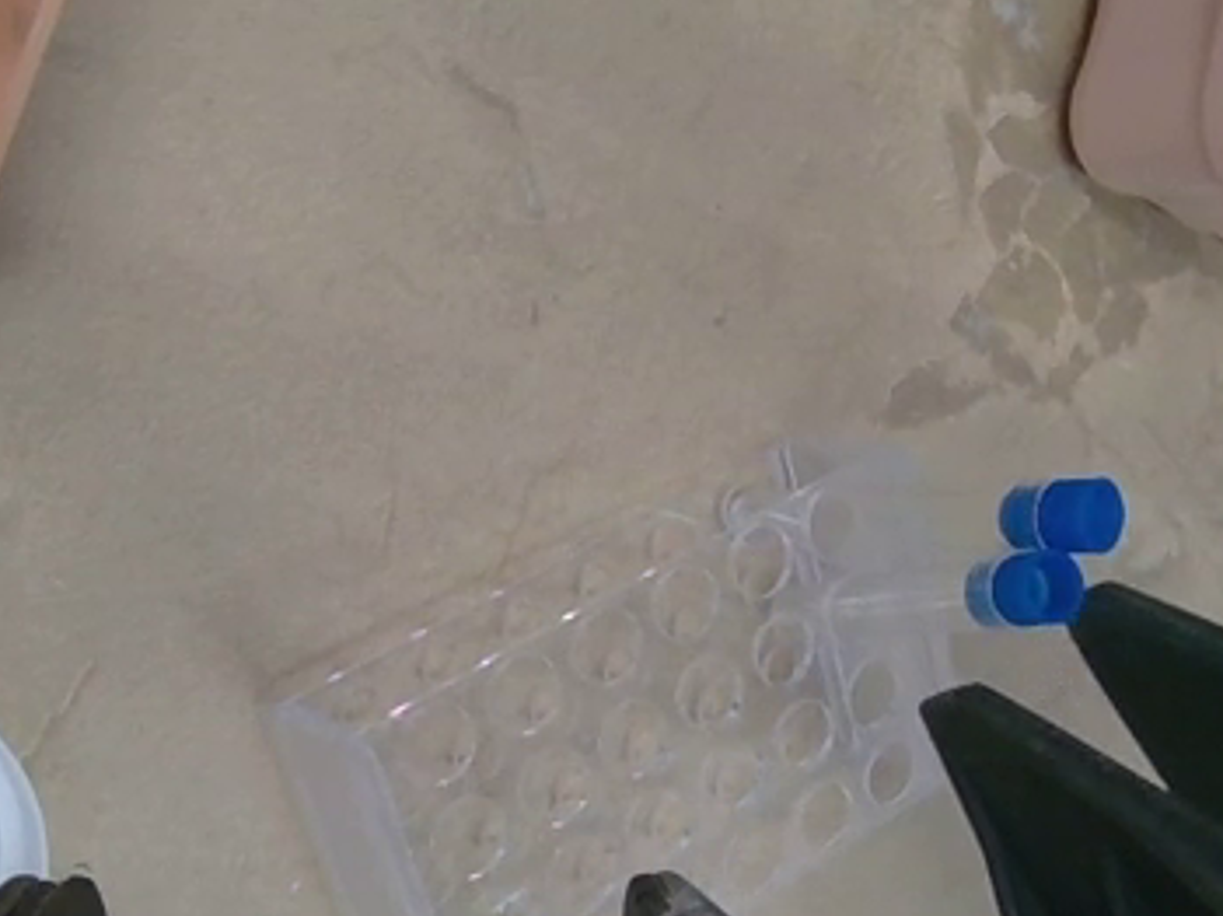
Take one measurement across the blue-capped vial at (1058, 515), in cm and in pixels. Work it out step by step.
Real size ≈ 2.0 cm
Edges: (1001, 515), (1126, 515)
Size in pixels = 1126 - 1001 = 125 px
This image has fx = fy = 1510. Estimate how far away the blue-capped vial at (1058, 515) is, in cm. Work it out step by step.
Distance = focal length * real size / size in pixels = 1510 * 2.0 / 125 = 24.2 cm
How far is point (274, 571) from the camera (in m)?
0.271
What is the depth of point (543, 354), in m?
0.291
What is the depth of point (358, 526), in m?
0.277
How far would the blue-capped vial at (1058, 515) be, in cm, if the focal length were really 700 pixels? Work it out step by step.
Distance = focal length * real size / size in pixels = 700 * 2.0 / 125 = 11.2 cm
